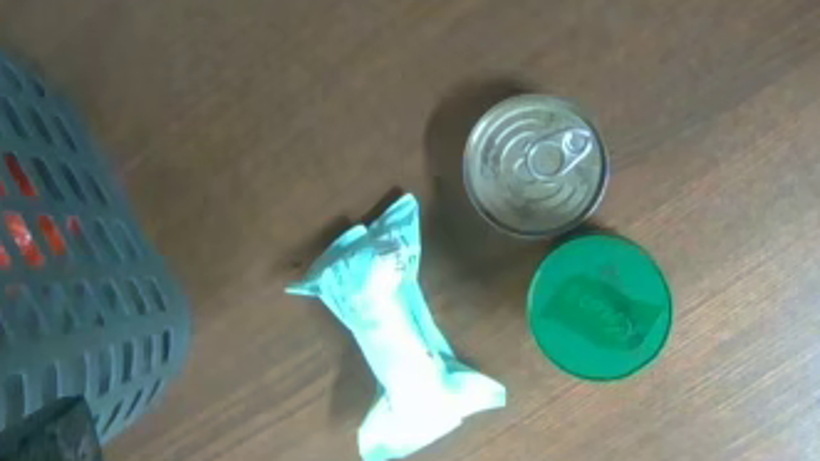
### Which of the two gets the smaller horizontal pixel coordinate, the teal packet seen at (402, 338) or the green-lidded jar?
the teal packet

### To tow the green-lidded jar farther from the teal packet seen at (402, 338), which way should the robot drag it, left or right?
right

